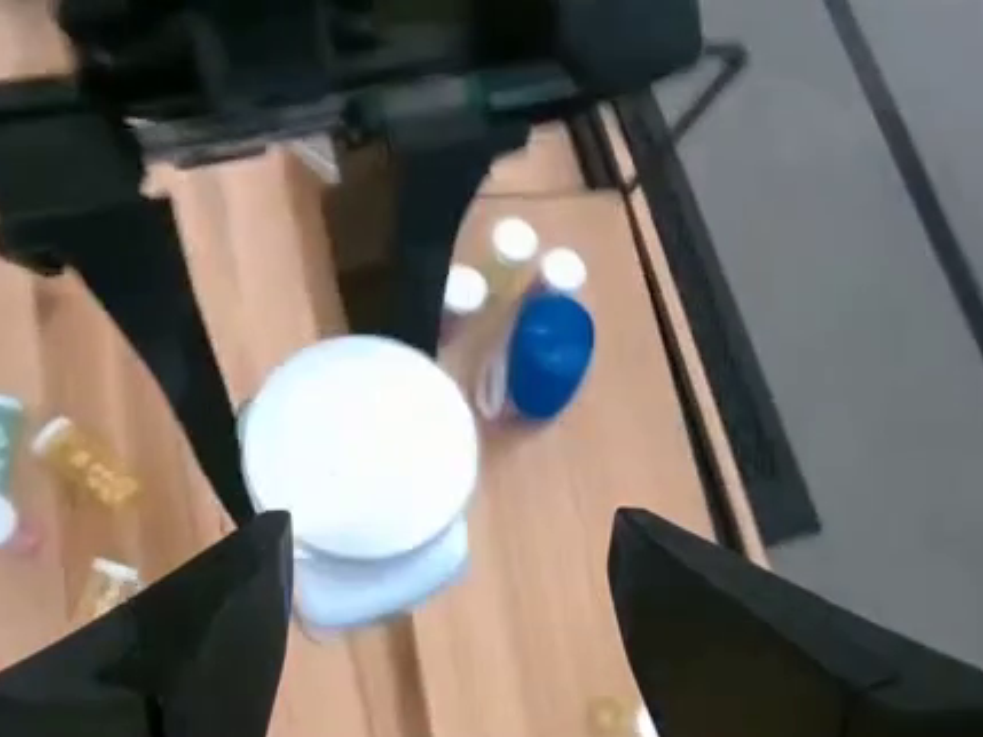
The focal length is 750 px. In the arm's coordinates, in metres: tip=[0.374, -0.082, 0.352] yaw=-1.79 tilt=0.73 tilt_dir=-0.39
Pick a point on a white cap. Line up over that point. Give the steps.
White cap: pixel (358, 447)
Spot straight below the gripper: (437, 554)
Gap right in the image ≈ -0.013 m
Gap up in the image ≈ 0.018 m
Image right, in the arm's axes = (cos(yaw), sin(yaw)) = (cos(-1.79), sin(-1.79)) = (-0.217, -0.976)
Image up, in the arm's axes = (-sin(yaw), cos(yaw)) = (0.976, -0.217)
Move = gap right × image right + gap up × image up = -0.013 × (-0.217, -0.976) + 0.018 × (0.976, -0.217) = (0.020, 0.009) m
New position = tip + move = (0.374, -0.082) + (0.020, 0.009) = (0.394, -0.073) m
Distance to move = √(0.020² + 0.009²) = 0.022 m
Lined up before moving (within 0.02 m)? 0.022 ≥ 0.02, so no
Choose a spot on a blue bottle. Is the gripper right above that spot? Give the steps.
Blue bottle: pixel (551, 355)
Spot straight below the gripper: (437, 554)
Gap right in the image ≈ 0.107 m
Gap up in the image ≈ 0.137 m
Image right, in the arm's axes = (cos(yaw), sin(yaw)) = (cos(-1.79), sin(-1.79)) = (-0.217, -0.976)
Image up, in the arm's axes = (-sin(yaw), cos(yaw)) = (0.976, -0.217)
Move = gap right × image right + gap up × image up = 0.107 × (-0.217, -0.976) + 0.137 × (0.976, -0.217) = (0.110, -0.134) m
New position = tip + move = (0.374, -0.082) + (0.110, -0.134) = (0.484, -0.216) m
Distance to move = √(0.110² + (-0.134)²) = 0.173 m
Lined up (within 0.02 m)? 0.173 ≥ 0.02, so no
